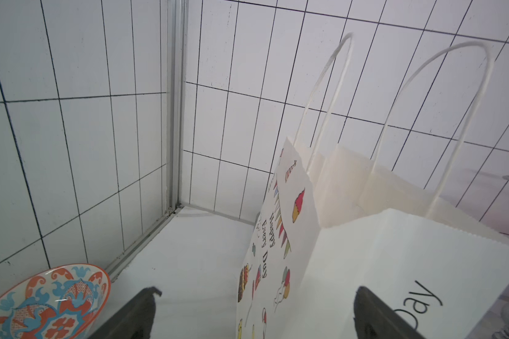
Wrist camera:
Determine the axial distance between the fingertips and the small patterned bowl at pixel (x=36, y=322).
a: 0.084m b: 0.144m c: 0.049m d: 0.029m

a: 0.084m

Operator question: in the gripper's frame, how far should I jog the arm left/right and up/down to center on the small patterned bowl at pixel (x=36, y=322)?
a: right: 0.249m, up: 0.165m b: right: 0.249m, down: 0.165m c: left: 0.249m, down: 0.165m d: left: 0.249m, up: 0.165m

c: left: 0.249m, down: 0.165m

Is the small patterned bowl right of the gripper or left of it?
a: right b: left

b: left

